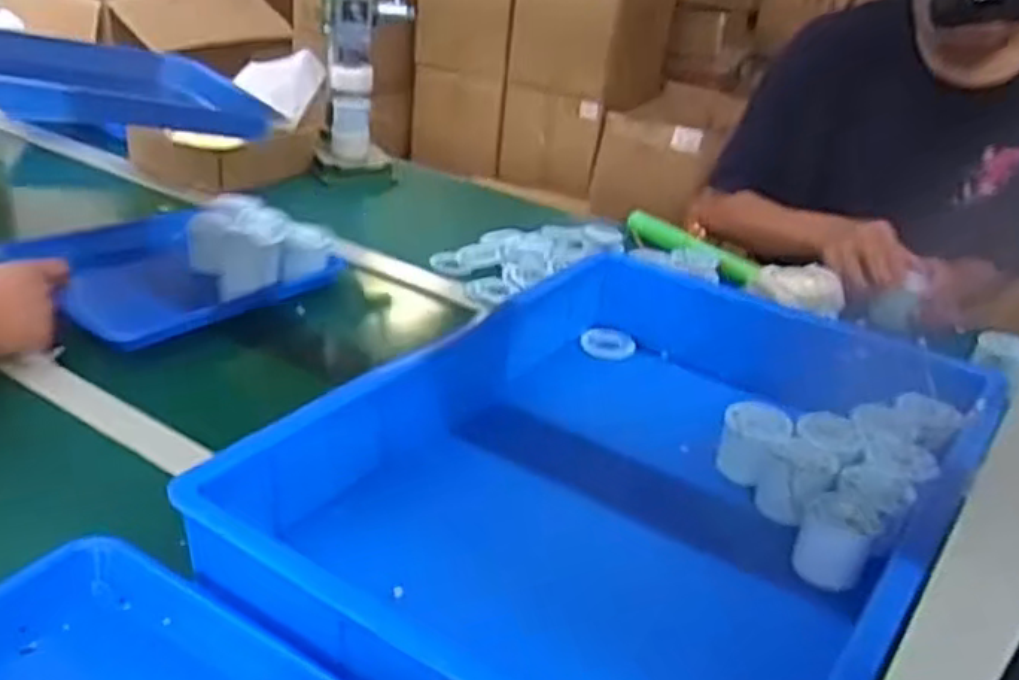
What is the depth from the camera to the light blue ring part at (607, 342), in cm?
99.9
